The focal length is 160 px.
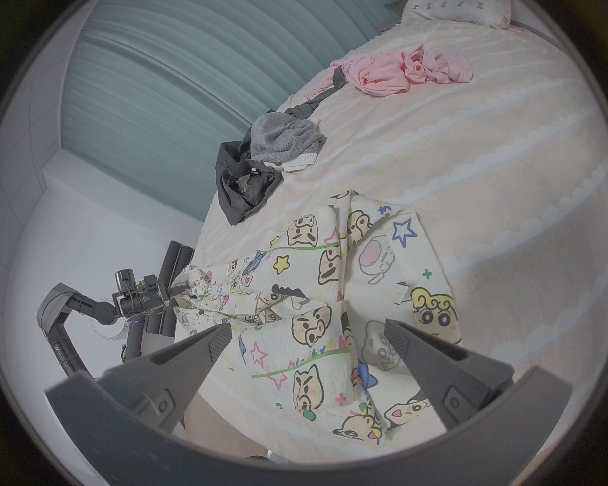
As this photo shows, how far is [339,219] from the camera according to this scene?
16.6cm

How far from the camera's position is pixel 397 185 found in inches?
6.18

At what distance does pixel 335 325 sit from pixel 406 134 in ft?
0.783

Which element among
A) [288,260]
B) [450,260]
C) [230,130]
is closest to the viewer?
[450,260]

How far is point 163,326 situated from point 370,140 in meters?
2.325

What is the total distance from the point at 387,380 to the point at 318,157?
1.103 feet

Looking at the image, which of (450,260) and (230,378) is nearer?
(450,260)

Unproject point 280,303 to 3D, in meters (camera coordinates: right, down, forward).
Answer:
(-0.028, 0.074, 0.194)

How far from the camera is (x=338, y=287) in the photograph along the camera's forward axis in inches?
5.68

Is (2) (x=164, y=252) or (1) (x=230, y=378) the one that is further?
(2) (x=164, y=252)

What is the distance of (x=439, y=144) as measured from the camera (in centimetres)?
13.3

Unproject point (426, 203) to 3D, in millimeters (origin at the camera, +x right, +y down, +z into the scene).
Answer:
(115, -38, 130)

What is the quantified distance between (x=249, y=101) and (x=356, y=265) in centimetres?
157.8

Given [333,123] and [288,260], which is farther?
[333,123]

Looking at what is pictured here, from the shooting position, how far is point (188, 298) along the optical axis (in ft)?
1.270

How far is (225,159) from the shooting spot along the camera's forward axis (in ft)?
1.284

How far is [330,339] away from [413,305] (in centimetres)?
7.1

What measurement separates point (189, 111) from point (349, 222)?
1797mm

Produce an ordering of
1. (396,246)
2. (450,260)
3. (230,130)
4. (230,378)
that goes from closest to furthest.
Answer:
(450,260) < (396,246) < (230,378) < (230,130)

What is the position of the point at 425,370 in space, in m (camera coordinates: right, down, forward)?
(0.053, 0.055, 0.049)

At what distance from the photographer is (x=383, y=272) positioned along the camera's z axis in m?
0.137

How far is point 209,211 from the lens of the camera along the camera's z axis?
3.068 ft

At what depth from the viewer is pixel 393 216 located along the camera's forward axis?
0.489 feet
